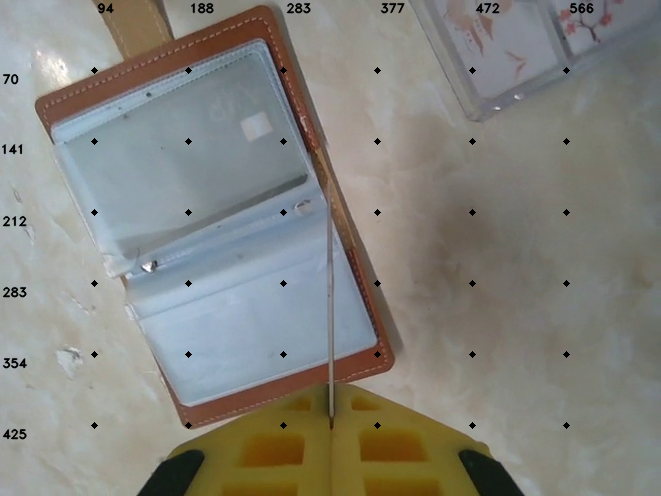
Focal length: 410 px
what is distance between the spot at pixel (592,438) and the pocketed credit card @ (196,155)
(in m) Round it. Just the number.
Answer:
0.23
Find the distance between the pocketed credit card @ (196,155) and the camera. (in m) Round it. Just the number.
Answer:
0.16
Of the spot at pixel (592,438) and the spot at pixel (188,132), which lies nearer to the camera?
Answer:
spot at pixel (188,132)
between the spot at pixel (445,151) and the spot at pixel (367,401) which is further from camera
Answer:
spot at pixel (445,151)
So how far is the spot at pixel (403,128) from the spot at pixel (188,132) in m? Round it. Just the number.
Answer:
0.09
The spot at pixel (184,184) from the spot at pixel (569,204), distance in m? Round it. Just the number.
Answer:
0.16
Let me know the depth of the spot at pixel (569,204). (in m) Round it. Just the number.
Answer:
0.17
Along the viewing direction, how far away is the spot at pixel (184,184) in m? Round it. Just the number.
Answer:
0.16
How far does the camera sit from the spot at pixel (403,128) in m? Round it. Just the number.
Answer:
0.17
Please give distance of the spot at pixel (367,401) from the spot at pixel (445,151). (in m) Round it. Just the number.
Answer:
0.12
